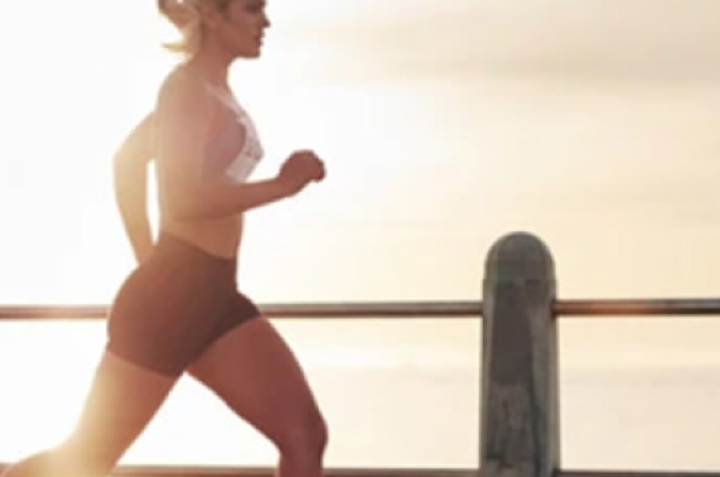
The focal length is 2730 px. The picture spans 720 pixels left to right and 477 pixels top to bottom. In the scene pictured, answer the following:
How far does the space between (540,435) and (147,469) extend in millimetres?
1596

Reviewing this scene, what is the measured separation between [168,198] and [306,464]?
96cm

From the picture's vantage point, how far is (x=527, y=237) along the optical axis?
10478 mm

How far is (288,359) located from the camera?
347 inches

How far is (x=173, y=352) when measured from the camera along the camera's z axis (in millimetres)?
8683

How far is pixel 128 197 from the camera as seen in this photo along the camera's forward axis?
8912 mm

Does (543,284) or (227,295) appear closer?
(227,295)

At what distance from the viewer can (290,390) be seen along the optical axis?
28.6ft

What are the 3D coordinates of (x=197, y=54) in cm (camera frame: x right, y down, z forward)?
(-53, -59, 879)

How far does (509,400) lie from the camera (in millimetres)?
10371

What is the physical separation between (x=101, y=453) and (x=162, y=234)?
728 millimetres

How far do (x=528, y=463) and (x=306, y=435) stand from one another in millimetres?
1854

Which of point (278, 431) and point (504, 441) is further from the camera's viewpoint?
point (504, 441)

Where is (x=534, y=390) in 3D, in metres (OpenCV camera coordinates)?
(0.66, 0.57, 10.31)

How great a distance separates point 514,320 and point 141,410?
2070 millimetres

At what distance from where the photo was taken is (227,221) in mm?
8745

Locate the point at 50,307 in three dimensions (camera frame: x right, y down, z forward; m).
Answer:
(-1.27, 0.28, 11.21)

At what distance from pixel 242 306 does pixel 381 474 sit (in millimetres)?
1883

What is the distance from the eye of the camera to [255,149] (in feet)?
28.6

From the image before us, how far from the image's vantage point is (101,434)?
28.7 ft

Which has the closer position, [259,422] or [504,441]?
[259,422]
